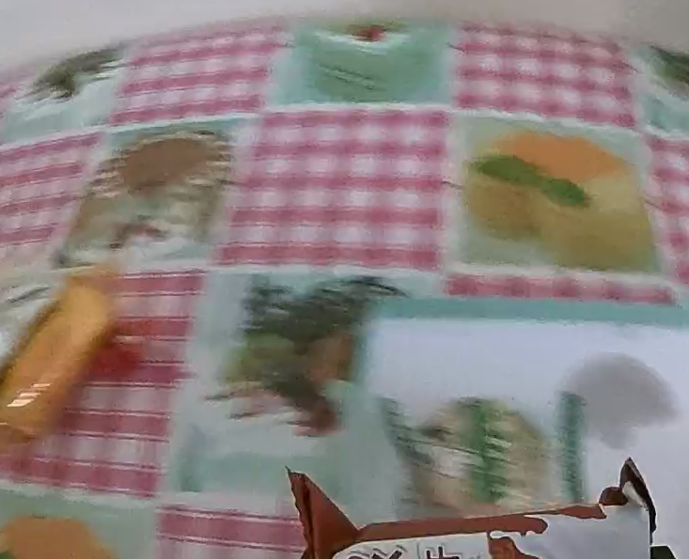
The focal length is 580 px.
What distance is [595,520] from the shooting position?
0.09 metres

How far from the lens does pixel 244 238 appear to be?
31.9 cm

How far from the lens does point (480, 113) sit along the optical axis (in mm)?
352

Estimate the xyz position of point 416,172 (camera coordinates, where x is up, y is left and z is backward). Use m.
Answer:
(0.063, -0.040, -0.332)

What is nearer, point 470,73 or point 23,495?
point 23,495

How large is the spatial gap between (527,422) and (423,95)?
0.766ft

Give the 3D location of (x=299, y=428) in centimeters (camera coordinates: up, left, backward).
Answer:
(-6.5, 2.1, -25.1)

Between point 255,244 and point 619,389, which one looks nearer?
point 619,389

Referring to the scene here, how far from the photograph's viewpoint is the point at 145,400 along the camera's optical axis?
0.27 m

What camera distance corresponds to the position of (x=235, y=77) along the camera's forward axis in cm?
39.5

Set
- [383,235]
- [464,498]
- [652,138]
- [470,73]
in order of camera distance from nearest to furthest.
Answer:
[464,498], [383,235], [652,138], [470,73]

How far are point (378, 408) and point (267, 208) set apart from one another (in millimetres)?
146

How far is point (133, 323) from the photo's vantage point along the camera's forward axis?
11.70 inches

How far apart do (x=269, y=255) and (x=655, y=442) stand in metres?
0.21

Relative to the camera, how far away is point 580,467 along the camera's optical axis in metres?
0.21

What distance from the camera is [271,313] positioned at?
11.37 inches

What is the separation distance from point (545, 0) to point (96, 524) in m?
0.45

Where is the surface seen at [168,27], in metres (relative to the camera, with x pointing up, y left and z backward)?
(0.227, 0.164, -0.465)

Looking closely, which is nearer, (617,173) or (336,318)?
(336,318)

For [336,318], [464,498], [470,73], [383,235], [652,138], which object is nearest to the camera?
[464,498]

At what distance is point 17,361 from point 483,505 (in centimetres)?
21.7

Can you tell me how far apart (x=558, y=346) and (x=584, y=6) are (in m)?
0.30

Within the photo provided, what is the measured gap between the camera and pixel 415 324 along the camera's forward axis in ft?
0.83
